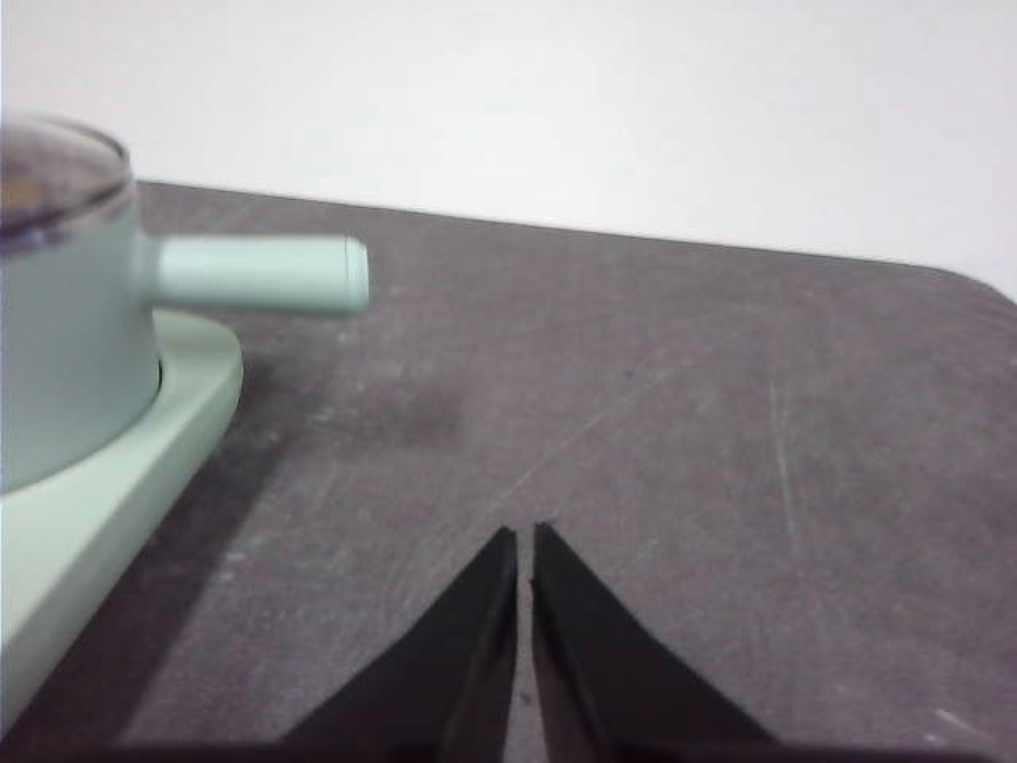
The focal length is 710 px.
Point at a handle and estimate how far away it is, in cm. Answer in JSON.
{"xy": [305, 274], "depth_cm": 27.1}
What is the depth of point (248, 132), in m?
0.703
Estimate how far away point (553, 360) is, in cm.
48.2
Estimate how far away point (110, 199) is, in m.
0.243
